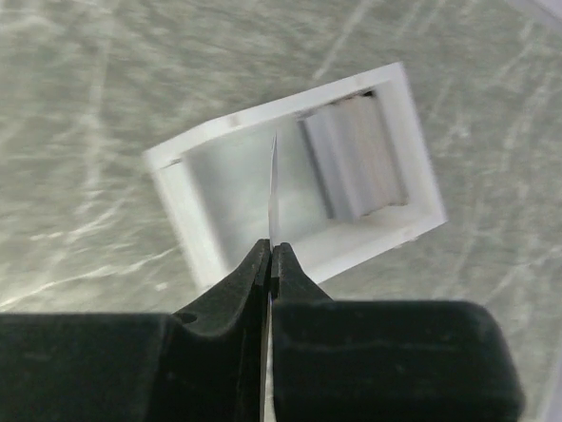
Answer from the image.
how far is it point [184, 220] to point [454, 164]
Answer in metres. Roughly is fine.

0.26

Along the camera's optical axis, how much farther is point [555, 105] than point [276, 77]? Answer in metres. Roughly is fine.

0.09

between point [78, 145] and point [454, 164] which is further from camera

point [454, 164]

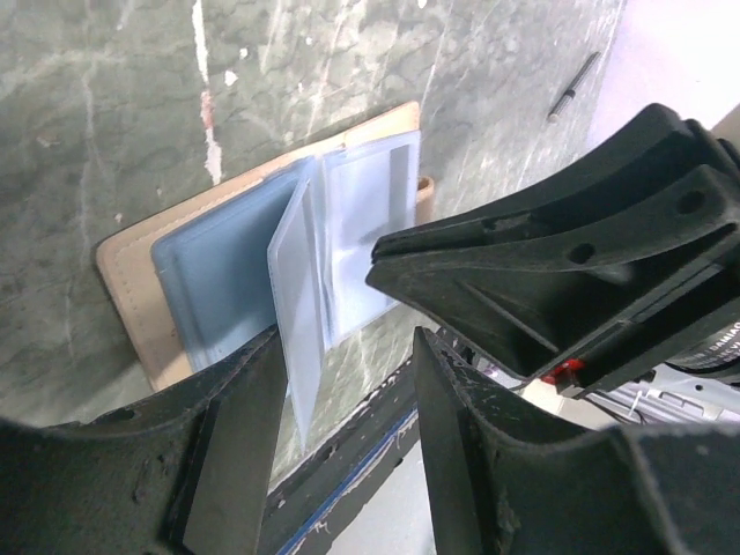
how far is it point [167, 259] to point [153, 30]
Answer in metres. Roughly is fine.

0.06

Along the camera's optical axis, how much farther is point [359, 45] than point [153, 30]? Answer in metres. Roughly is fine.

0.06

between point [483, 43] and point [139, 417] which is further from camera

point [483, 43]

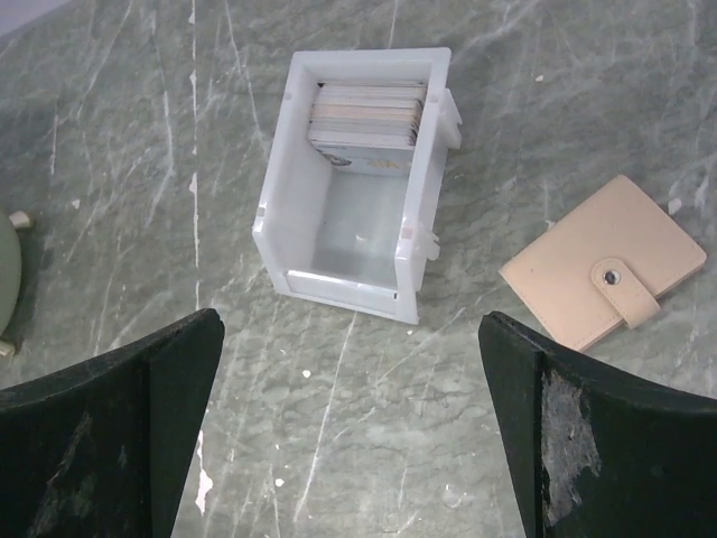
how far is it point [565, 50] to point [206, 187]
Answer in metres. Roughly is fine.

0.34

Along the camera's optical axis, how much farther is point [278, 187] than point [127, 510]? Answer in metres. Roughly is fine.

0.23

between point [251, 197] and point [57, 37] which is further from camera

point [57, 37]

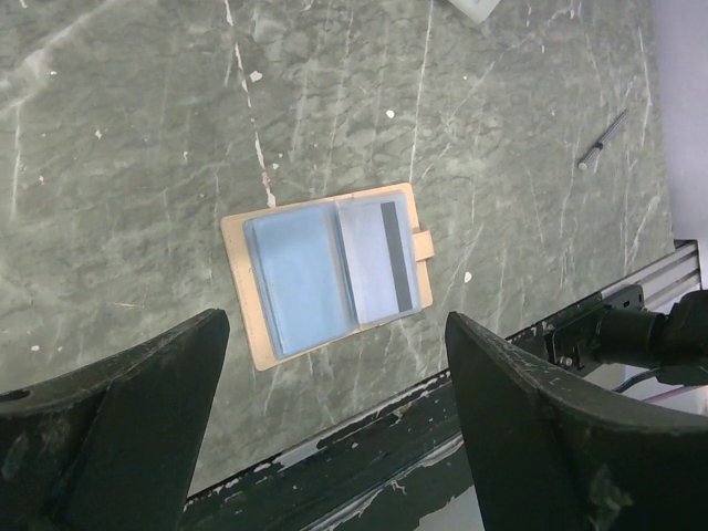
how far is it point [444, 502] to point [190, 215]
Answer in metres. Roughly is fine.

0.32

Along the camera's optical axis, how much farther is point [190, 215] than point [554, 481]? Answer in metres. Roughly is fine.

0.20

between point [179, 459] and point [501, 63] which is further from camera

point [501, 63]

